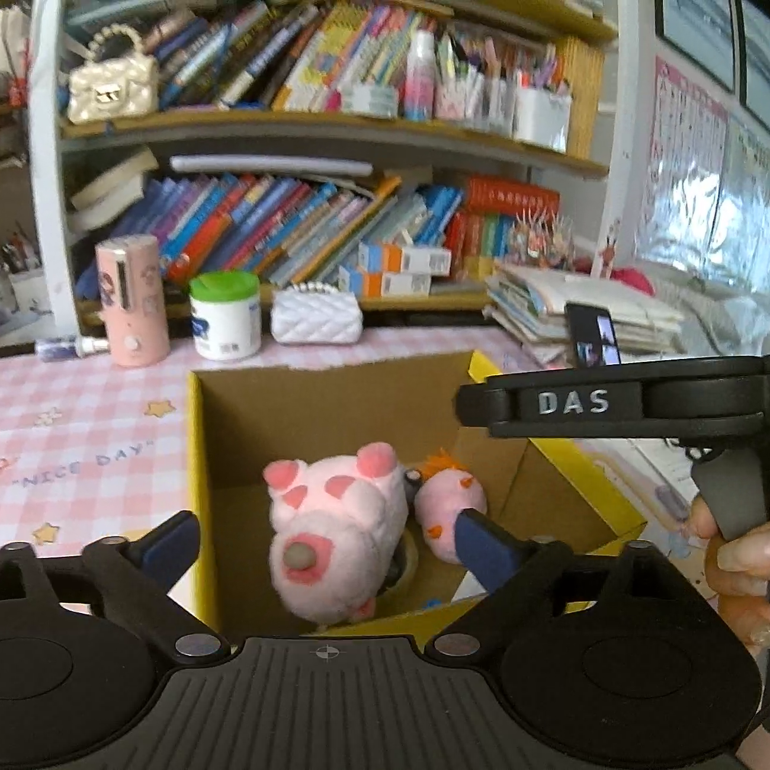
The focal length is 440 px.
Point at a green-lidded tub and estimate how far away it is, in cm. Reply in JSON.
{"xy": [225, 317], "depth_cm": 52.9}
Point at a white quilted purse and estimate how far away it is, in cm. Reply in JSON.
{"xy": [317, 317], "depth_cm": 58.7}
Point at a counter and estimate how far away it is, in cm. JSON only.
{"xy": [2, 451], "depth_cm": 38.8}
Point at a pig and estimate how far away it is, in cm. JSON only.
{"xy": [334, 522], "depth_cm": 21.8}
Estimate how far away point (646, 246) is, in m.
1.05
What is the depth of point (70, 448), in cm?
40.4
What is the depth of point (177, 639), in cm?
6.1
